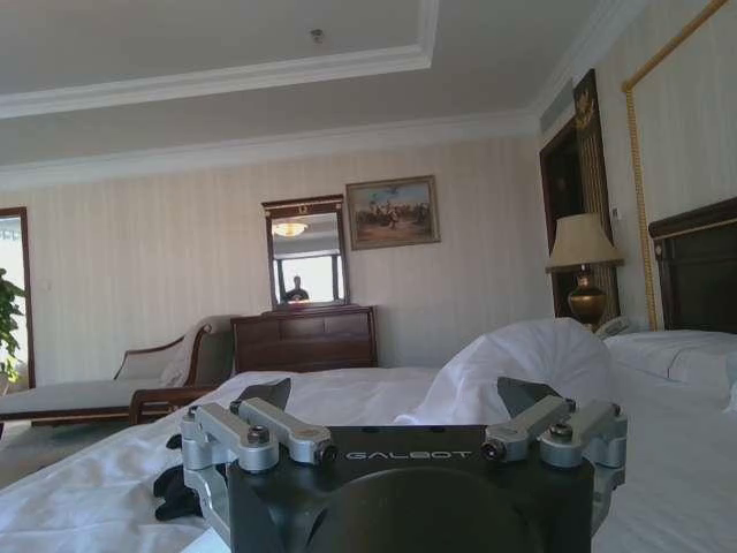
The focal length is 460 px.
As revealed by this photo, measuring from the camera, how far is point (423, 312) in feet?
13.11

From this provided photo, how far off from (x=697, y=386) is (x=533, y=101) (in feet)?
10.19

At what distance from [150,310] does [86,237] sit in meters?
0.92

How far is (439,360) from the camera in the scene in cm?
396.3

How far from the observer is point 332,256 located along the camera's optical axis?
4.04 metres

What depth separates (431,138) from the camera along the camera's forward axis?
158.99 inches

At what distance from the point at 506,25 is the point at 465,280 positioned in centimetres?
198.3

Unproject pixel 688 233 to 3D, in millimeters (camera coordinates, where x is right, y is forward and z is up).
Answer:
(1376, 1953, 213)

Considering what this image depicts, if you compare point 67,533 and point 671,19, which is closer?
point 67,533

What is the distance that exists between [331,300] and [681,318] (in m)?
2.65

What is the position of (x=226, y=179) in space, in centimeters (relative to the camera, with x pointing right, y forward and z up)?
(-132.1, 415.7, 94.8)

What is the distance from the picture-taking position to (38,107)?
10.613 feet

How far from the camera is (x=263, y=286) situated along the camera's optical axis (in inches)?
161.49

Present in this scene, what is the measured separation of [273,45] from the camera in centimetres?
288.7

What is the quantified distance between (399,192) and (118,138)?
2442mm

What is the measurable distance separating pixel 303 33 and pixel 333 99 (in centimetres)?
69.8

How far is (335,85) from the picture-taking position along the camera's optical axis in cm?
325.3

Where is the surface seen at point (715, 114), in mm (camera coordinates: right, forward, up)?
(1384, 1808, 673)

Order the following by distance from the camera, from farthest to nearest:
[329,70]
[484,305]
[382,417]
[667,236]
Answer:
1. [484,305]
2. [329,70]
3. [667,236]
4. [382,417]

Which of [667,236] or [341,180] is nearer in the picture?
[667,236]

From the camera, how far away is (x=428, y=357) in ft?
13.05

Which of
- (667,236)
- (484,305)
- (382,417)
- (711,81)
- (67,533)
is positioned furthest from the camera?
(484,305)

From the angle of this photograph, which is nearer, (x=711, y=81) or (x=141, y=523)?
(x=141, y=523)
